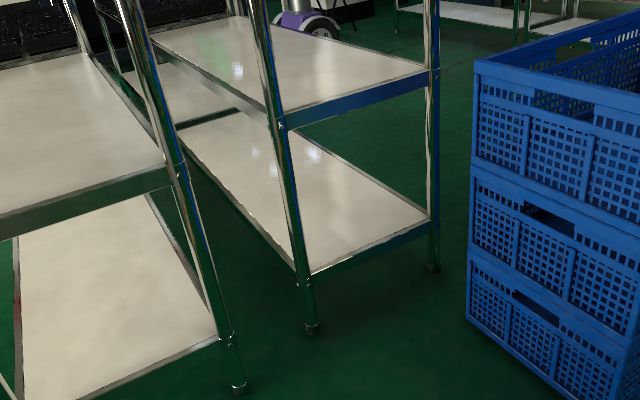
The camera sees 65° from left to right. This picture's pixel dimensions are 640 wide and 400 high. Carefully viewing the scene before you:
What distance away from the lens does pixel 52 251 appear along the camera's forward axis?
5.217 ft

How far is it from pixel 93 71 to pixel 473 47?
2.899m

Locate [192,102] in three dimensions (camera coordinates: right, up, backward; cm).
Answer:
(-70.0, 53.6, -276.2)

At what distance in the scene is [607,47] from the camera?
1.213 metres

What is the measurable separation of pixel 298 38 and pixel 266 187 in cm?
53.2

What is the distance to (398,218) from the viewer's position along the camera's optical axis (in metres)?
1.512

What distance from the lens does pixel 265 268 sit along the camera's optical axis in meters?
1.710

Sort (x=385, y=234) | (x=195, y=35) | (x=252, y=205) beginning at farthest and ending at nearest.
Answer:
1. (x=195, y=35)
2. (x=252, y=205)
3. (x=385, y=234)

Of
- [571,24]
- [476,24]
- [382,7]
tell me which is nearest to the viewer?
[571,24]

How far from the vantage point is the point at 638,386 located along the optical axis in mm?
1067

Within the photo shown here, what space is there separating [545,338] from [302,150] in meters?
1.180

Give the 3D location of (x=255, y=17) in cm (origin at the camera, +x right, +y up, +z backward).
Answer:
(-12.7, 35.8, -98.7)

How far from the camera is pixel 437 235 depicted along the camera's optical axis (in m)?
1.506

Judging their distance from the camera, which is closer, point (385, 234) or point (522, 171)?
point (522, 171)

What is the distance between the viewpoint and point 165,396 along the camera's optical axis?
1.292 m

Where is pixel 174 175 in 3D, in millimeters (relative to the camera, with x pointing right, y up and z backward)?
(-274, 46, -948)

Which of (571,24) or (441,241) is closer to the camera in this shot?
(441,241)

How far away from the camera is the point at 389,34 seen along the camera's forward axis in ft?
14.593

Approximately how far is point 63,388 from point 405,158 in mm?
1649

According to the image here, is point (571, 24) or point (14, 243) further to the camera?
point (571, 24)

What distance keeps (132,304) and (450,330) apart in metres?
0.851

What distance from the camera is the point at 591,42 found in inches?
46.34

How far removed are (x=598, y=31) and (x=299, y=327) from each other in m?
1.074
